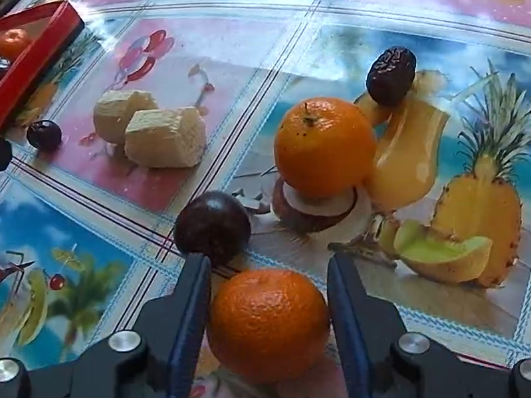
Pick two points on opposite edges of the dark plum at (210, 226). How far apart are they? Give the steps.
Actual span ≈ 2.7 cm
Edges: (182, 210), (247, 248)
Apparent span = √((247 − 182)² + (248 − 210)²) = 75 px
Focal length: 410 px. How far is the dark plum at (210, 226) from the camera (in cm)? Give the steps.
Depth = focal length × actual span ÷ apparent span = 410 × 2.7 ÷ 75 = 14.8 cm
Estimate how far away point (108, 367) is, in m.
0.067
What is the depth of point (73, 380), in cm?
6.2
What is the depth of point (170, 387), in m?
0.068
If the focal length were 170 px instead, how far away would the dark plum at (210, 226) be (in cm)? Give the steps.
Depth = focal length × actual span ÷ apparent span = 170 × 2.7 ÷ 75 = 6.1 cm
